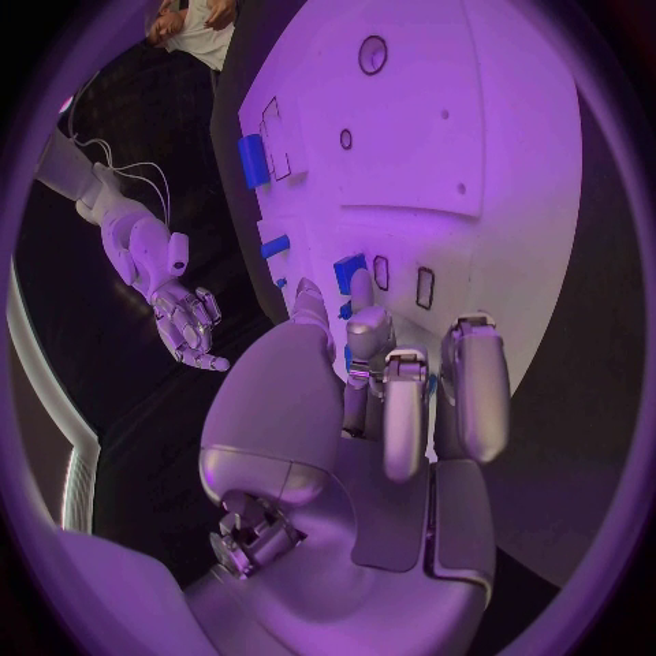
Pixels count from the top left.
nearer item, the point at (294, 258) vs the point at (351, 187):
the point at (351, 187)
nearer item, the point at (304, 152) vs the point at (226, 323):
the point at (304, 152)
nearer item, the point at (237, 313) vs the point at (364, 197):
the point at (364, 197)
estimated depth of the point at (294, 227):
8.2 inches
